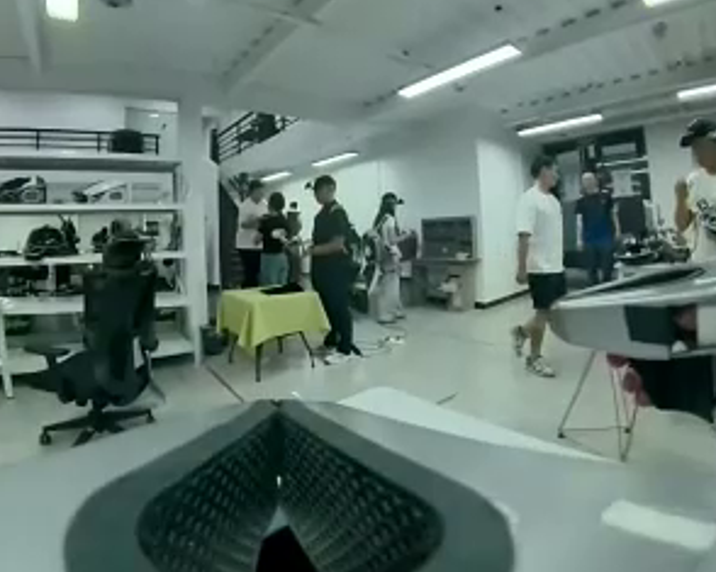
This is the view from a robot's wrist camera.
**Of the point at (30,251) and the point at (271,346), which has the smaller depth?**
The point at (30,251), it seems.

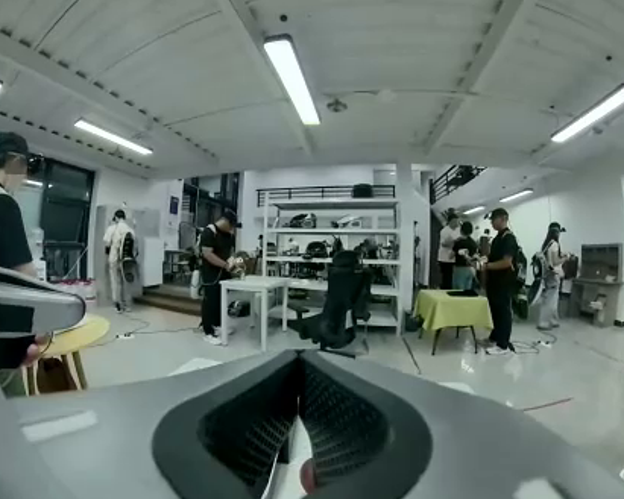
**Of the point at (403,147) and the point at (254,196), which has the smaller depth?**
The point at (403,147), it seems.

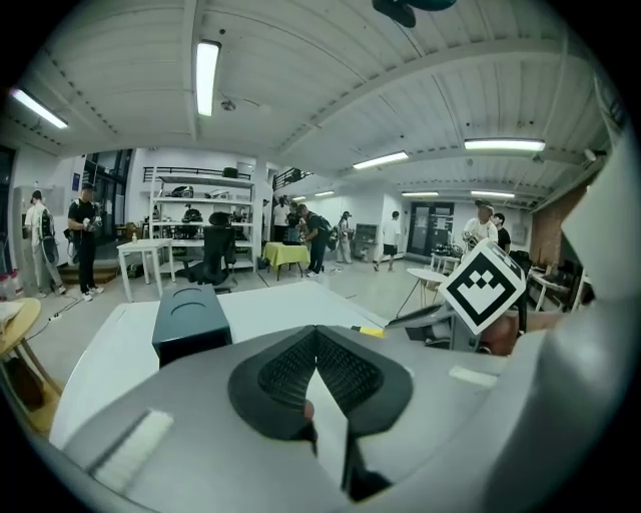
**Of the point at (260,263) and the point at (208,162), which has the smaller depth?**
The point at (260,263), it seems.

